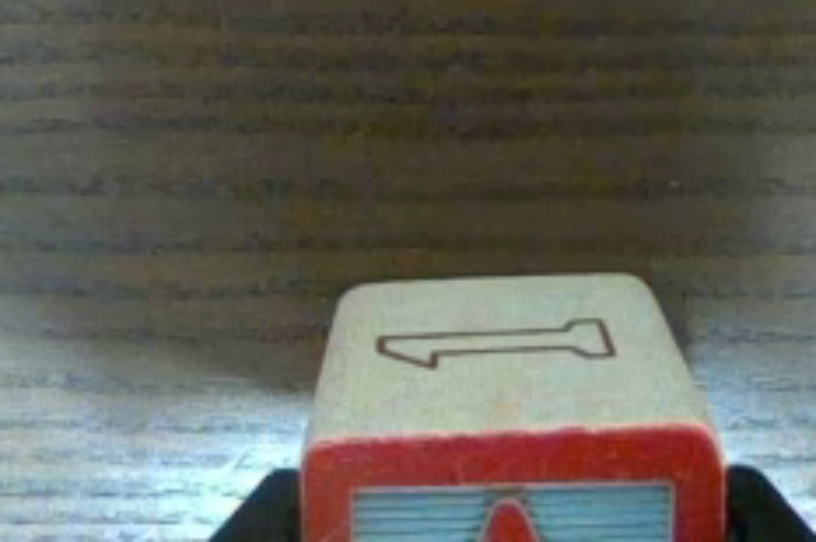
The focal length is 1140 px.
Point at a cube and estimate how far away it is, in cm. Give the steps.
Pixel: (509, 445)
Edge pixels: (302, 521), (723, 521)
Size in pixels = 723 - 302 = 421 px
True size: about 2.9 cm
Depth = focal length * true size / size in pixels = 1140 * 2.9 / 421 = 7.9 cm
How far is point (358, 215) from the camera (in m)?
0.105
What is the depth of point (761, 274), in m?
0.109
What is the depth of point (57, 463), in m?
0.110
